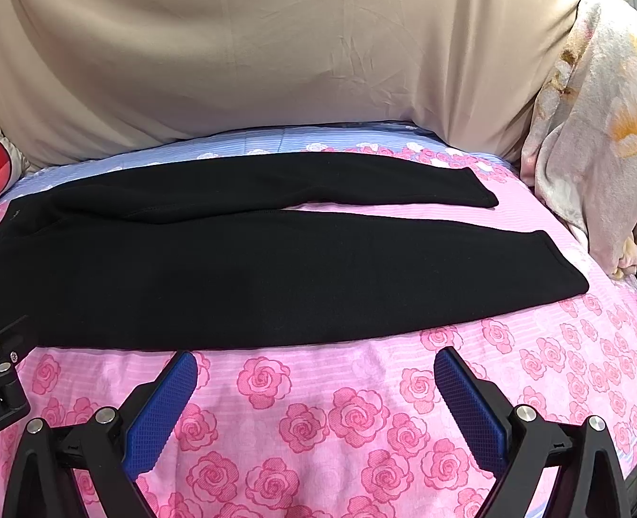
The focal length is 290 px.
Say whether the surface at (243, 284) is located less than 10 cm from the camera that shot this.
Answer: Nope.
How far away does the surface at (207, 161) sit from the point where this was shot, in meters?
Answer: 0.402 m.
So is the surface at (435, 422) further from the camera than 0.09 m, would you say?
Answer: Yep.
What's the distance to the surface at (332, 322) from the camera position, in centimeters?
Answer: 21.7 cm.
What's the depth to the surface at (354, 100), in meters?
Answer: 0.485 m.
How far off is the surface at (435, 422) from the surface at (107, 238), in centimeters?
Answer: 35.8 cm.
